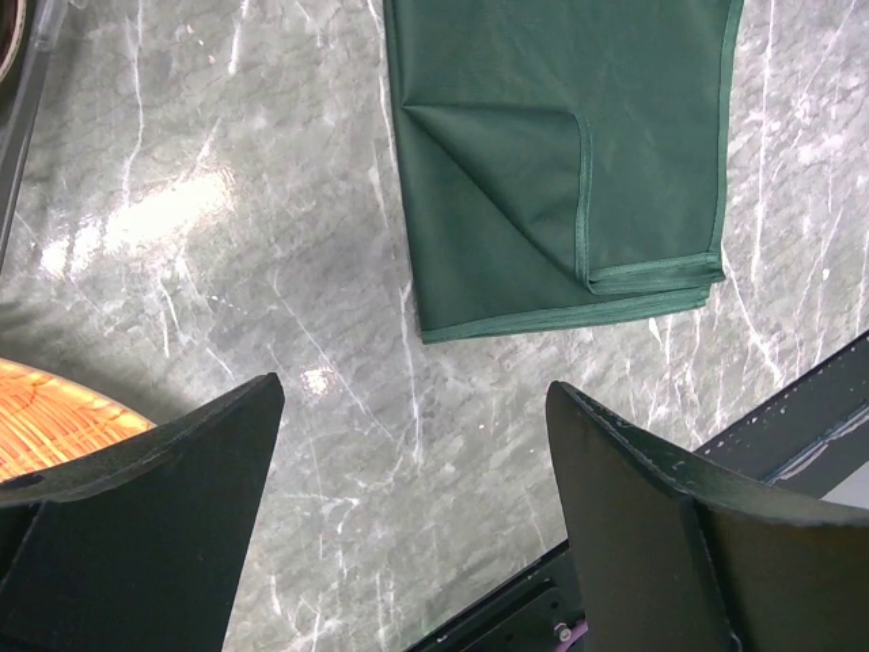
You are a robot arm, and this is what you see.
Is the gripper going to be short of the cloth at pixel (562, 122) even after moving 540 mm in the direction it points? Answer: Nope
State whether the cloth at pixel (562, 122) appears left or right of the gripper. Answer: right
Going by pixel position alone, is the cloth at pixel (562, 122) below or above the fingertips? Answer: Above
